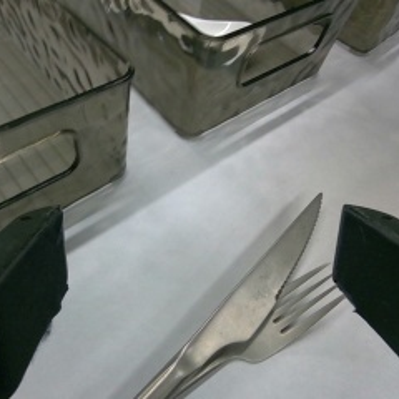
In this image, the depth of the fork at pixel 298,313 is roughly 0.192 meters.
The vector from the fork at pixel 298,313 to the steel knife at pixel 269,269 has a length of 0.027 meters.
From the viewpoint of this photo, the steel knife at pixel 269,269 is 0.190 meters away.
From point 223,125 to point 7,50 it is 0.171 meters.
The image puts point 22,323 at a depth of 0.070 meters.
The distance between the camera and point 281,203 comes out to 0.230 meters.
Point 276,187 is at a depth of 0.236 meters.
The distance from the camera to point 354,114 is 0.290 meters.
